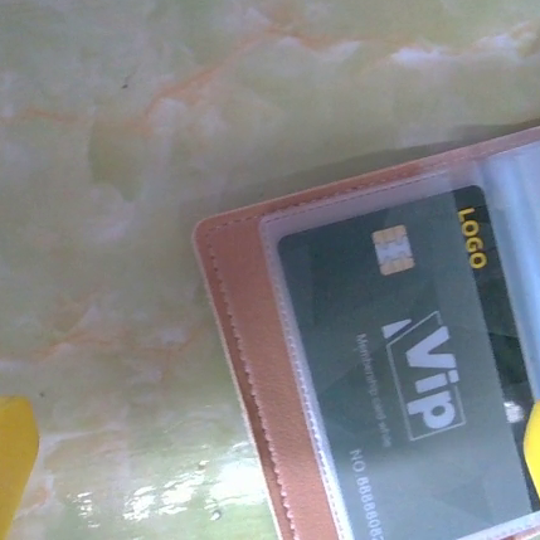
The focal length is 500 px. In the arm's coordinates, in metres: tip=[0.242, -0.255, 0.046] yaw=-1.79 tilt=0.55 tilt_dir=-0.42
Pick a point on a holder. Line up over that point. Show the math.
Holder: at (251, 314)
Where the gripper would land: (267, 360)
Offset right in the picture ≈ -0.005 m
Offset up in the picture ≈ 0.012 m
Picture right, in the arm's axes = (cos(yaw), sin(yaw)) = (cos(-1.79), sin(-1.79)) = (-0.217, -0.976)
Picture up, in the arm's axes = (-sin(yaw), cos(yaw)) = (0.976, -0.217)
Move = offset right × picture right + offset up × picture up = -0.005 × (-0.217, -0.976) + 0.012 × (0.976, -0.217) = (0.013, 0.002) m
New position = tip + move = (0.242, -0.255) + (0.013, 0.002) = (0.255, -0.253) m
Length of the move = √(0.013² + 0.002²) = 0.013 m
Lined up already (within 0.02 m)? 0.013 < 0.02, so yes
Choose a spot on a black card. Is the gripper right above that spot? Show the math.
Black card: at (413, 365)
Where the gripper would land: (267, 360)
Offset right in the picture ≈ 0.036 m
Offset up in the picture ≈ 0.000 m
Picture right, in the arm's axes = (cos(yaw), sin(yaw)) = (cos(-1.79), sin(-1.79)) = (-0.217, -0.976)
Picture up, in the arm's axes = (-sin(yaw), cos(yaw)) = (0.976, -0.217)
Move = offset right × picture right + offset up × picture up = 0.036 × (-0.217, -0.976) + 0.000 × (0.976, -0.217) = (-0.008, -0.035) m
New position = tip + move = (0.242, -0.255) + (-0.008, -0.035) = (0.234, -0.290) m
Length of the move = √((-0.008)² + (-0.035)²) = 0.036 m
Lined up (within 0.02 m)? 0.036 ≥ 0.02, so no
